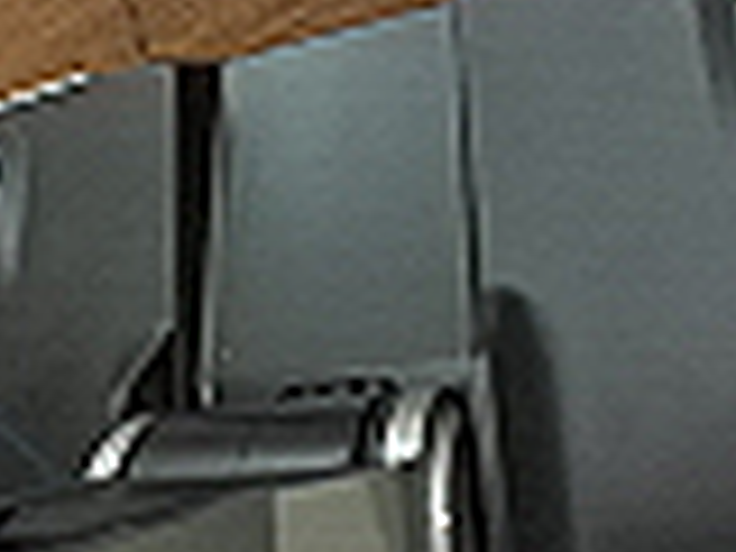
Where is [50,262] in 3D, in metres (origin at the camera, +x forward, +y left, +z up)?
(0.555, 0.209, 0.009)

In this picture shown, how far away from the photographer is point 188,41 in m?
0.854

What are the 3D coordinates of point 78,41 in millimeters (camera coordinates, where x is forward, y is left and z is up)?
(914, 315, 256)

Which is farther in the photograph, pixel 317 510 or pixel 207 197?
pixel 207 197

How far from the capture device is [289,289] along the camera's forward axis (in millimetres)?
511

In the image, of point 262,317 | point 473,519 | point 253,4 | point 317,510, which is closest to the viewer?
point 317,510

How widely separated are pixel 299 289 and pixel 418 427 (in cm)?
18.6

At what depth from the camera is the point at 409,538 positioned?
0.331 metres

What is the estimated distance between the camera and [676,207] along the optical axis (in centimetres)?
40.7

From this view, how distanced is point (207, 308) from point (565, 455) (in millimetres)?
243

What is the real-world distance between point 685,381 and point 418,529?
0.493ft

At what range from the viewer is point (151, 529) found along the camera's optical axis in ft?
0.723

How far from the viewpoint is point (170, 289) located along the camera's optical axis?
20.17 inches

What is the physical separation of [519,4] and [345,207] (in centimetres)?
15.6

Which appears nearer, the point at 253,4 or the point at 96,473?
the point at 96,473

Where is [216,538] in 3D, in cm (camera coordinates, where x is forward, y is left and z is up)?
(23.5, 4.3, -7.4)

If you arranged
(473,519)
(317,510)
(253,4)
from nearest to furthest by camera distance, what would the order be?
(317,510), (473,519), (253,4)

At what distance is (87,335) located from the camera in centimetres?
53.0

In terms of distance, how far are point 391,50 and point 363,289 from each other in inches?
6.02

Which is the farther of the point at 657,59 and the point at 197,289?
the point at 197,289

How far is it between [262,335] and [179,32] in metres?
0.470

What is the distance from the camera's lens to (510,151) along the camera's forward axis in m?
0.443

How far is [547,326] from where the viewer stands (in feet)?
1.359
